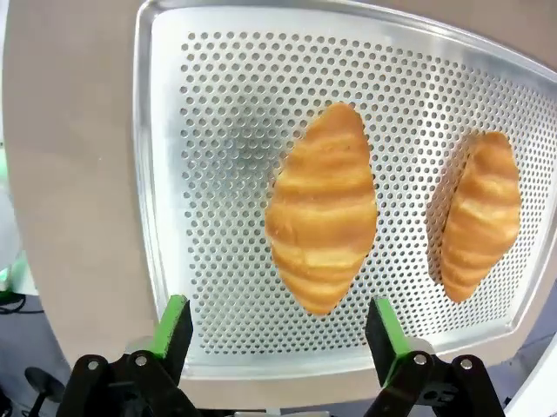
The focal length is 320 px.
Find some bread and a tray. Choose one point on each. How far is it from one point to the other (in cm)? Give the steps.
Bread: at (322, 212), depth ≈ 17.5 cm
Tray: at (232, 77), depth ≈ 18.4 cm
Difference in the image plane ≈ 10.0 cm
Depth difference = 18.4 - 17.5 = 0.9 cm
Total distance = √(difference in the image plane² + depth difference²) = √(10.0² + 0.9²) = 10.0 cm
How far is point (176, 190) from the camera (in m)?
0.21
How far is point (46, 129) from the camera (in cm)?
17.9
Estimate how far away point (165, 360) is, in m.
0.09
